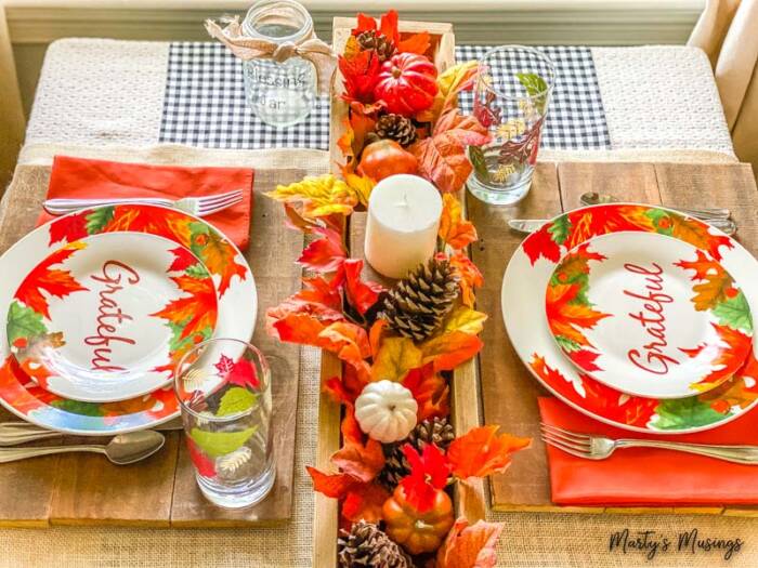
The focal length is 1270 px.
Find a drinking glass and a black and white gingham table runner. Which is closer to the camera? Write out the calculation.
Drinking glass: pixel (229, 421), depth ~ 105.2 cm
Black and white gingham table runner: pixel (237, 127), depth ~ 146.3 cm
Compare the depths: 105.2 < 146.3
Closer: drinking glass
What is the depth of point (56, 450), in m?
1.151
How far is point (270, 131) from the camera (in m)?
1.458
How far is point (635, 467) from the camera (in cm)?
116.6
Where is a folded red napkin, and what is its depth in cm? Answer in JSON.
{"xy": [155, 186], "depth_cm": 133.3}
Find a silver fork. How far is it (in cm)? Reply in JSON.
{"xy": [181, 205], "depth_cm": 130.4}
